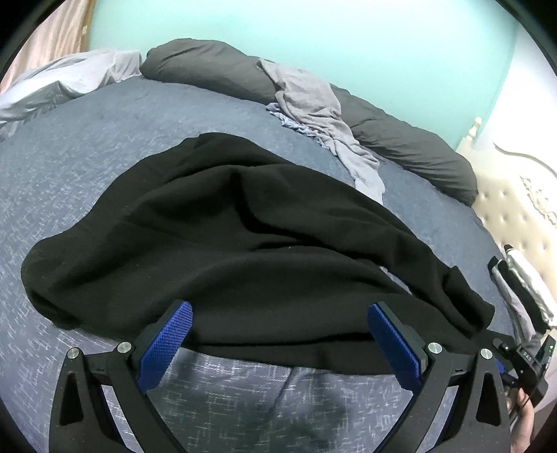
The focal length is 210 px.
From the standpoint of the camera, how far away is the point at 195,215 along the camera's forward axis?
177 mm

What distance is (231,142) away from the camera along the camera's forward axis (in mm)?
269

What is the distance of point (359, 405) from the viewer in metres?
0.150

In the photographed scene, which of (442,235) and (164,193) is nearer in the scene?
(164,193)

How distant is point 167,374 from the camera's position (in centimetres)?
12.3

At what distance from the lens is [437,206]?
0.677m

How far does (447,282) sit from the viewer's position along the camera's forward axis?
0.968 feet

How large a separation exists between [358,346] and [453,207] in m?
0.991

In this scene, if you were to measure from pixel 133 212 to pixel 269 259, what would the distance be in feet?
0.389

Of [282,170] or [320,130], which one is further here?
[320,130]

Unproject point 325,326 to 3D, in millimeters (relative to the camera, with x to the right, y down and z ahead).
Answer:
(40, 79, 173)

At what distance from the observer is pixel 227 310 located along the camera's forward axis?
160mm

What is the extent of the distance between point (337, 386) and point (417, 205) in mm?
613

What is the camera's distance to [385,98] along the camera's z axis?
0.908 m

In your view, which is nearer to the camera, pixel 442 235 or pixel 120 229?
pixel 120 229

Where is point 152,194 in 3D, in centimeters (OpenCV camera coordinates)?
(-10.0, -3.3, 14.5)

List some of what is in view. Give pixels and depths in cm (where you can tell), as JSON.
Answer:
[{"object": "tufted headboard", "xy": [515, 216]}, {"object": "grey garment", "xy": [313, 105], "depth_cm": 64.9}, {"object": "dark grey duvet", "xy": [383, 129], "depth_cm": 76.2}, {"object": "black fleece garment", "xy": [251, 251]}, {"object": "blue-grey bedspread", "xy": [70, 167]}]

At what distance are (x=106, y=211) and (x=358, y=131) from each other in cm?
86.0
